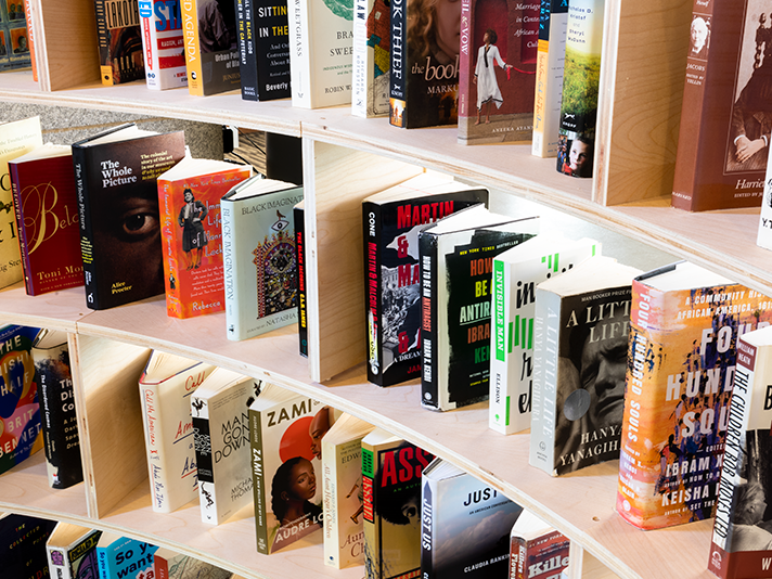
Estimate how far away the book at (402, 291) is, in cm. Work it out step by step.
Edge pixels: (450, 177), (368, 380)
Real size ≈ 31.8 cm
Size in pixels = √((450 - 368)² + (380 - 177)²) = 219 px
Focal length ≈ 860 px
Distance = focal length × real size / size in pixels = 860 × 31.8 / 219 = 124.9 cm
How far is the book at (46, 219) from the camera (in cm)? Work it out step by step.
Edge pixels: (40, 146), (58, 290)
Real size ≈ 24.9 cm
Size in pixels = √((58 - 40)² + (290 - 146)²) = 145 px
Distance = focal length × real size / size in pixels = 860 × 24.9 / 145 = 147.7 cm
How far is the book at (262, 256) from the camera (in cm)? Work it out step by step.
Edge pixels: (258, 174), (258, 335)
Real size ≈ 26.2 cm
Size in pixels = 335 - 174 = 161 px
Distance = focal length × real size / size in pixels = 860 × 26.2 / 161 = 140.0 cm
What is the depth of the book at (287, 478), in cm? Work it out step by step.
Edge pixels: (291, 391), (267, 553)
Real size ≈ 27.9 cm
Size in pixels = √((291 - 267)² + (553 - 391)²) = 164 px
Distance = focal length × real size / size in pixels = 860 × 27.9 / 164 = 146.3 cm
